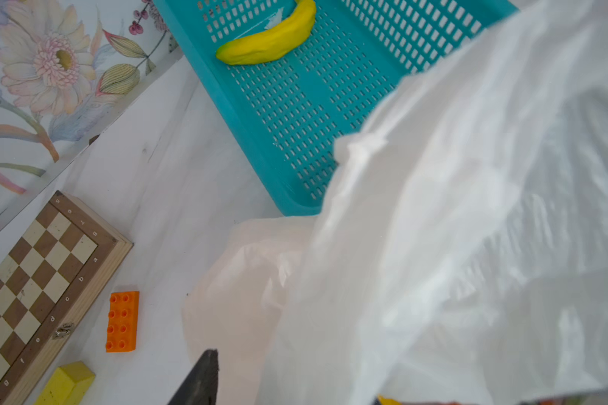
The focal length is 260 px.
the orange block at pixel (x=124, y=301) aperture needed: 3.5 cm
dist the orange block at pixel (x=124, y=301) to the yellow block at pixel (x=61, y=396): 10.4 cm
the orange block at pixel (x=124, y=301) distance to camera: 30.6 cm
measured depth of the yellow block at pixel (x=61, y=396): 27.3 cm
